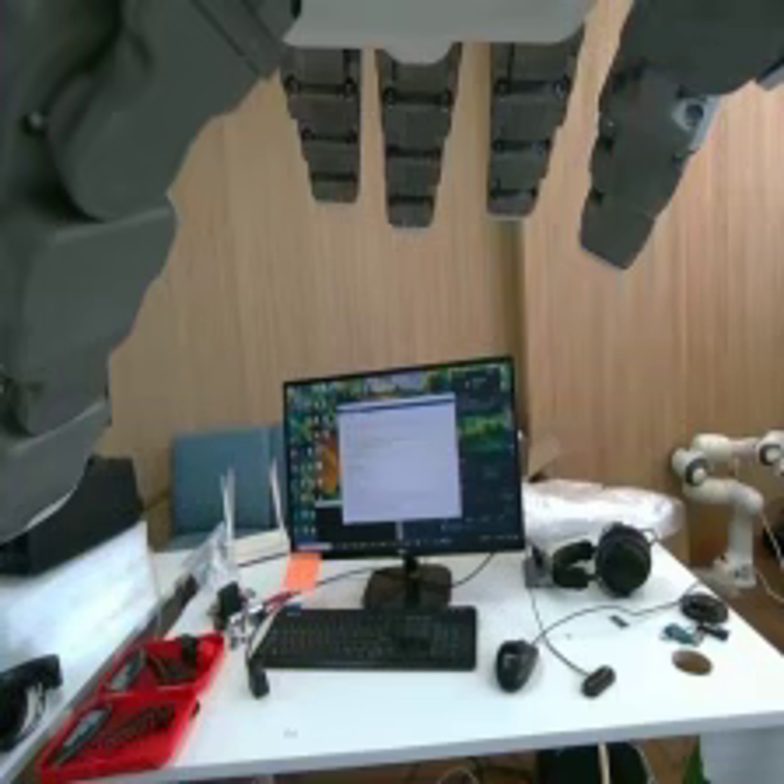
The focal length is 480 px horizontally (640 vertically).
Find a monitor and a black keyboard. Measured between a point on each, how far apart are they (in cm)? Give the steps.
Monitor: pixel (407, 463), depth ≈ 110.3 cm
Black keyboard: pixel (446, 642), depth ≈ 92.3 cm
Gap across the image ≈ 25.0 cm
Depth gap = 110.3 - 92.3 = 18.0 cm
Total distance = √(gap across the image² + depth gap²) = √(25.0² + 18.0²) = 30.8 cm
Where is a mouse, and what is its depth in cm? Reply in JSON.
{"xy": [516, 659], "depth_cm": 82.2}
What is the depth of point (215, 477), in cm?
258.7
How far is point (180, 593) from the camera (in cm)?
131.8
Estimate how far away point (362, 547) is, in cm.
111.5
